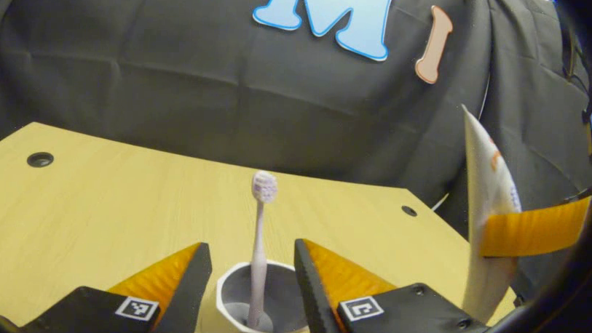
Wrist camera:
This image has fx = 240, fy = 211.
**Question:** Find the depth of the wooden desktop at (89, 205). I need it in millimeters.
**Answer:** 241 mm

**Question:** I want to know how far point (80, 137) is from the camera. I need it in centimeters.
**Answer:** 37.3 cm

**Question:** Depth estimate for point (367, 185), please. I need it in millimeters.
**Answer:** 801 mm

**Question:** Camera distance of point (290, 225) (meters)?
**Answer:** 0.408 m

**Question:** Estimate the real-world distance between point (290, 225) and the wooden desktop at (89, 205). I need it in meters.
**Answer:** 0.341 m

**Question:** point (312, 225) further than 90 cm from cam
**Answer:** No

